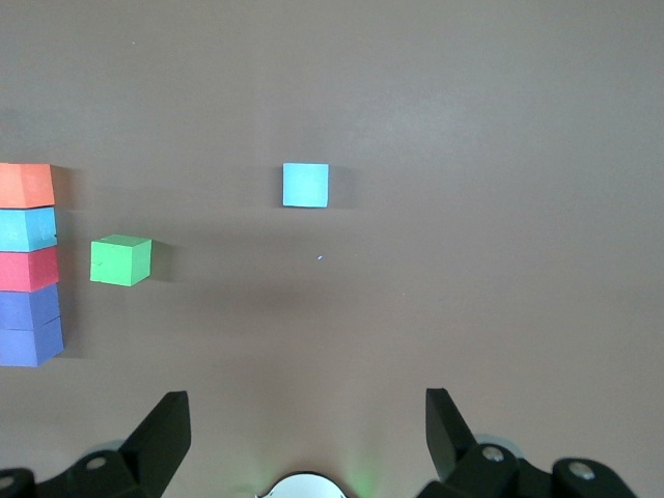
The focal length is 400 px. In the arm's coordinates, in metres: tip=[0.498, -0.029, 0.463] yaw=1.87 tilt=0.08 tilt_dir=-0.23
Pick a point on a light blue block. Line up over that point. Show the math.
Light blue block: at (305, 181)
Where the gripper would land: (336, 233)
Error right in the picture ≈ -0.040 m
Error up in the picture ≈ 0.083 m
Picture right, in the arm's axes = (cos(yaw), sin(yaw)) = (cos(1.87), sin(1.87)) = (-0.295, 0.956)
Picture up, in the arm's axes = (-sin(yaw), cos(yaw)) = (-0.956, -0.295)
Move = error right × picture right + error up × picture up = -0.040 × (-0.295, 0.956) + 0.083 × (-0.956, -0.295) = (-0.068, -0.063) m
Target = tip + move = (0.498, -0.029) + (-0.068, -0.063) = (0.430, -0.092) m
Length of the move = √((-0.068)² + (-0.063)²) = 0.093 m
Lined up before moving (within 0.02 m)? 0.093 ≥ 0.02, so no
